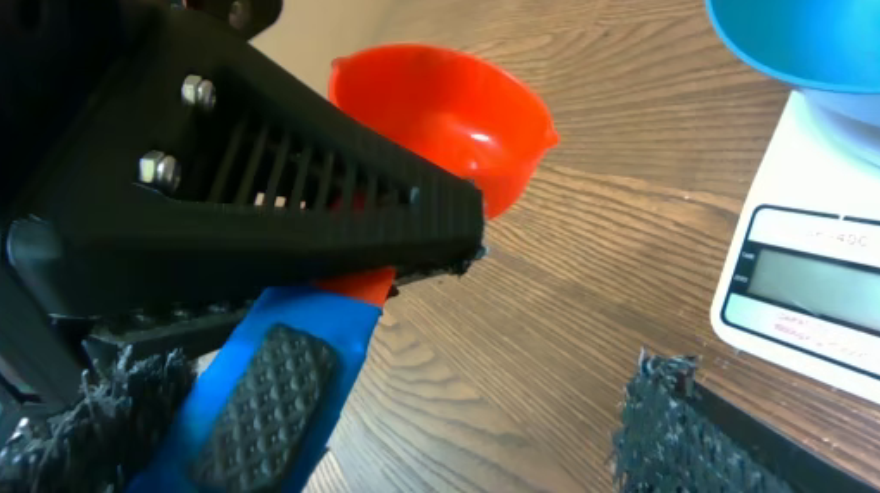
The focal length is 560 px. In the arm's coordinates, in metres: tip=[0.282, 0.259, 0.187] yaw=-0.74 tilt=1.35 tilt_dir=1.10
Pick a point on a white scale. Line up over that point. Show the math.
White scale: at (842, 297)
Going straight down, the gripper lands at: (413, 385)
Offset right in the image ~ 0.039 m
Offset up in the image ~ 0.076 m
Image right, in the arm's axes = (cos(yaw), sin(yaw)) = (cos(-0.74), sin(-0.74)) = (0.738, -0.674)
Image up, in the arm's axes = (-sin(yaw), cos(yaw)) = (0.674, 0.738)
Move = offset right * image right + offset up * image up = 0.039 * (0.738, -0.674) + 0.076 * (0.674, 0.738) = (0.080, 0.030) m
New position = tip + move = (0.282, 0.259) + (0.080, 0.030) = (0.362, 0.289) m
Length of the move = sqrt(0.080**2 + 0.030**2) = 0.085 m
Lined up before moving (within 0.02 m)? 0.085 >= 0.02, so no
